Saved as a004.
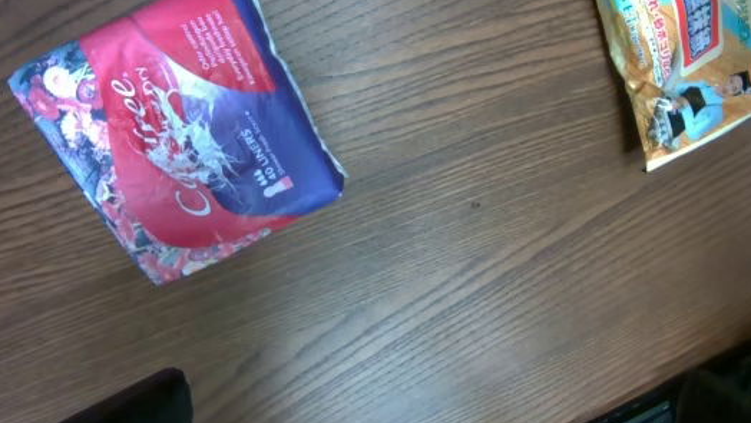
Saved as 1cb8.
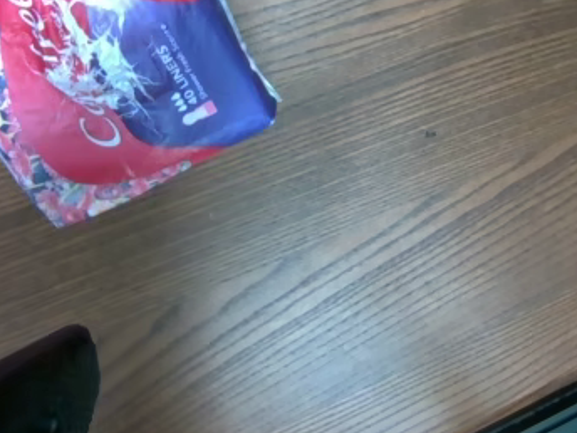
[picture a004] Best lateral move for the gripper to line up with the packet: right.
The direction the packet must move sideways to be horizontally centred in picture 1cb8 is right.
